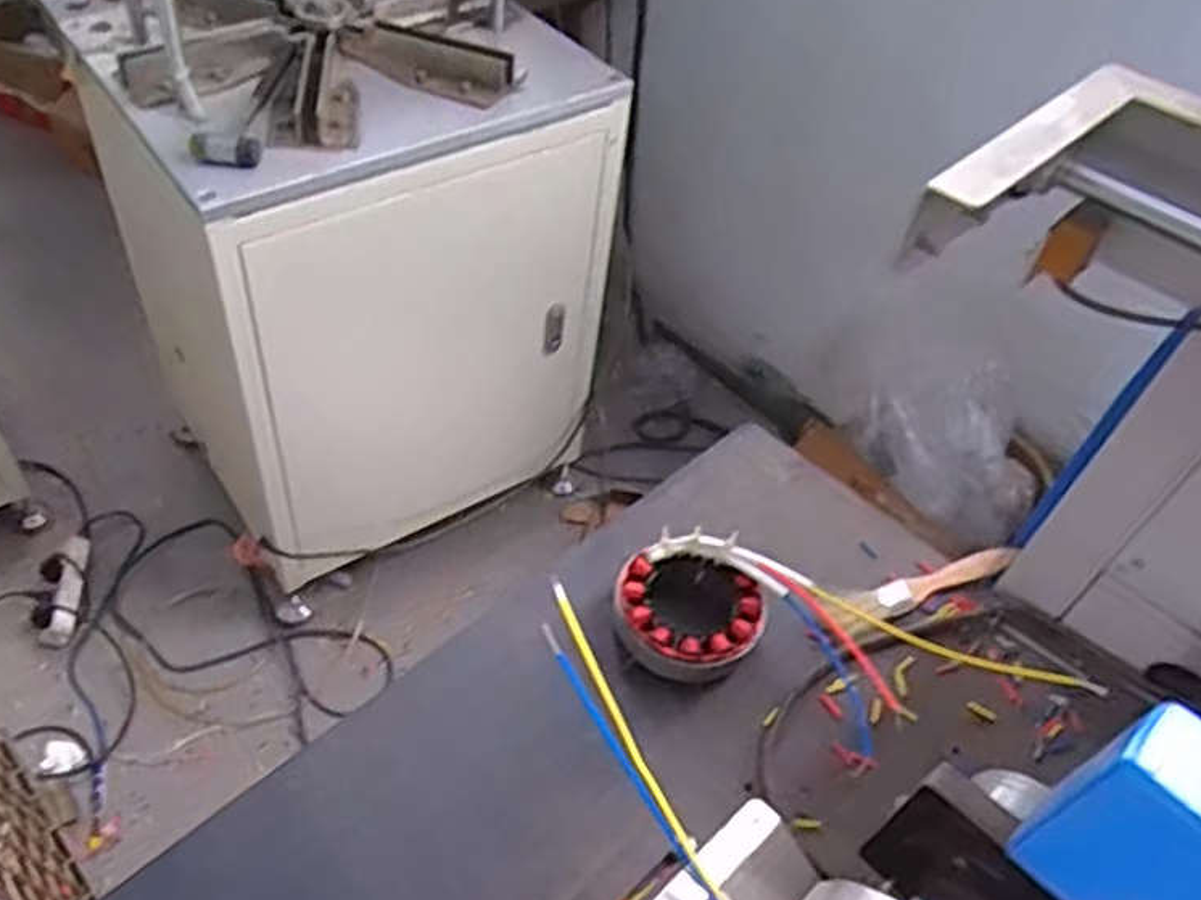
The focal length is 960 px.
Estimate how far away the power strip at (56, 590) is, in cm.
156.6
